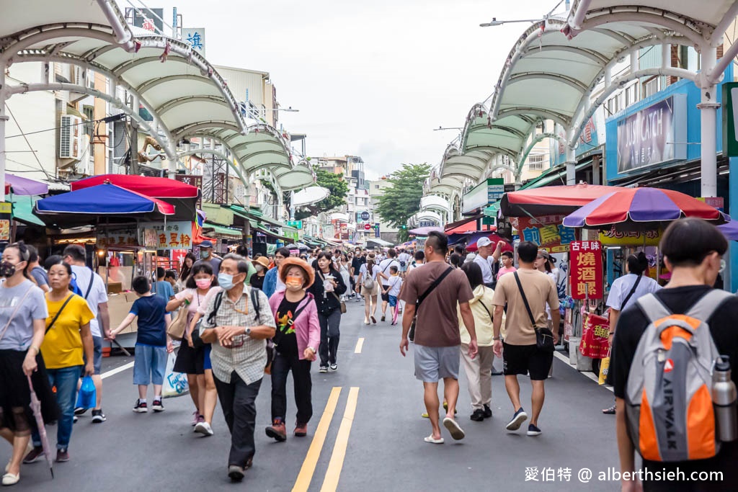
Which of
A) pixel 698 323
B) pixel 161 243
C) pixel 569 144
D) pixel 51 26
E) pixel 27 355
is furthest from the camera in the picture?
pixel 569 144

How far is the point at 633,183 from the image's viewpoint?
1742 centimetres

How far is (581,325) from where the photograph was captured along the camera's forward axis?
12.7m

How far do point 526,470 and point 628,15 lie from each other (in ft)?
26.5

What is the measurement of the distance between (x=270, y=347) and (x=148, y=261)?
10.8 m

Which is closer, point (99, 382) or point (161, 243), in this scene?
point (99, 382)

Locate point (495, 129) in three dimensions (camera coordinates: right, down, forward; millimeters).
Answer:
(4147, -3828, 25031)

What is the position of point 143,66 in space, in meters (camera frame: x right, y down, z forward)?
(-5.47, -4.35, 18.50)

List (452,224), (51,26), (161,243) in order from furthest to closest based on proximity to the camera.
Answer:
(452,224), (161,243), (51,26)

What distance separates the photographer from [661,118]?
15.7 metres

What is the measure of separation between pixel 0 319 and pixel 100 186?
25.5 ft

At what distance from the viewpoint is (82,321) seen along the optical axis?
6820 mm

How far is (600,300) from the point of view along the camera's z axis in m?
12.4

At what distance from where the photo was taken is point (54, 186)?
19375mm

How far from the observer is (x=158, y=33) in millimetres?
16594

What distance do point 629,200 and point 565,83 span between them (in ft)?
28.7

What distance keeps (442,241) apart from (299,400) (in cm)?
212

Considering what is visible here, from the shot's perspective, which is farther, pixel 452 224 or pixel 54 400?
pixel 452 224

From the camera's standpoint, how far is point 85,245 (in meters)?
18.5

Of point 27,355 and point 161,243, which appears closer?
point 27,355

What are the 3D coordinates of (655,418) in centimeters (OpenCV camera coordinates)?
(113, 68, 301)

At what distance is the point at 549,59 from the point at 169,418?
1156cm

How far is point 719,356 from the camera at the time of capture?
301 cm
